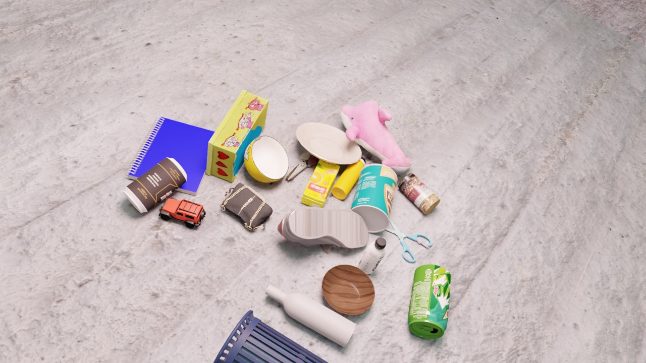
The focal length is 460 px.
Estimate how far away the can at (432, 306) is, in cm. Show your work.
Opposite edges: (433, 264), (426, 338)
True span: about 16.4 cm
Span in pixels = sqrt((433 - 426)^2 + (338 - 264)^2) = 74 px
Depth = focal length * true span / span in pixels = 460 * 16.4 / 74 = 101.9 cm
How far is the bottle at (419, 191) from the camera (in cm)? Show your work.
Opposite edges: (402, 178), (434, 208)
True span: about 11.5 cm
Span in pixels = sqrt((434 - 402)^2 + (208 - 178)^2) = 44 px
Depth = focal length * true span / span in pixels = 460 * 11.5 / 44 = 120.2 cm
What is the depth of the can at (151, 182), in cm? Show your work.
Opposite edges: (131, 203), (181, 166)
True span: about 14.1 cm
Span in pixels = sqrt((181 - 131)^2 + (203 - 166)^2) = 62 px
Depth = focal length * true span / span in pixels = 460 * 14.1 / 62 = 104.6 cm
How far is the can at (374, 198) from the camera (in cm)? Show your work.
Opposite edges: (382, 164), (369, 232)
True span: about 17.4 cm
Span in pixels = sqrt((382 - 369)^2 + (232 - 164)^2) = 69 px
Depth = focal length * true span / span in pixels = 460 * 17.4 / 69 = 116.0 cm
